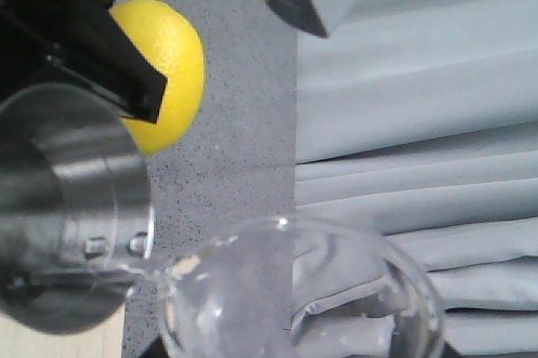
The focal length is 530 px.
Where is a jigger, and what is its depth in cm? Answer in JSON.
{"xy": [51, 193], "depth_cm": 11.4}
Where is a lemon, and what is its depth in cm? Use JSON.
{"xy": [159, 30], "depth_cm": 27.0}
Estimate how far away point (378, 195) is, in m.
0.606
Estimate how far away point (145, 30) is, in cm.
26.6
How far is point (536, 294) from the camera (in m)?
0.516
